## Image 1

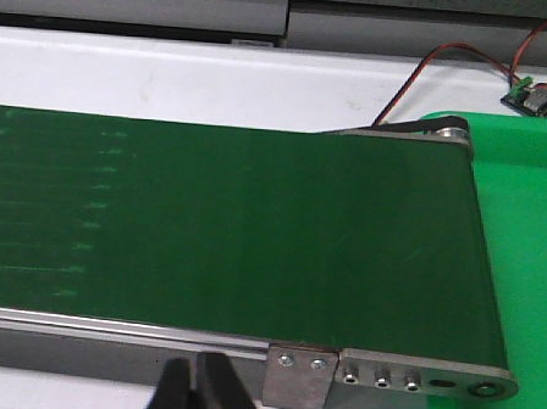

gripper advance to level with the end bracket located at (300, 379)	6.3 inches.
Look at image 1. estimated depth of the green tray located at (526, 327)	14.2 inches.
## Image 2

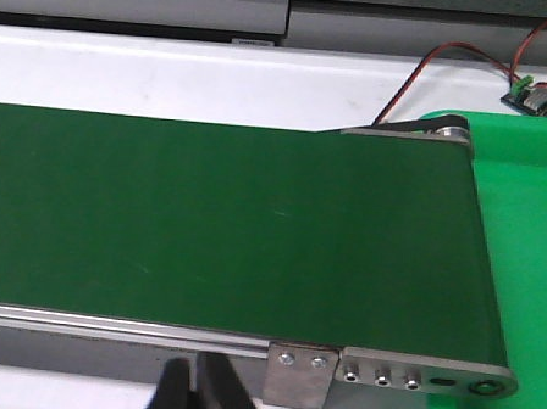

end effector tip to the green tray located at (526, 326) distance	12.3 inches.
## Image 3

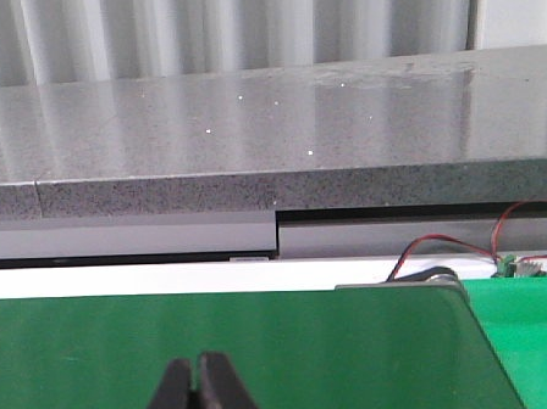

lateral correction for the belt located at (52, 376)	Left.
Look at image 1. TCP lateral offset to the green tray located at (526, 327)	7.6 inches right.
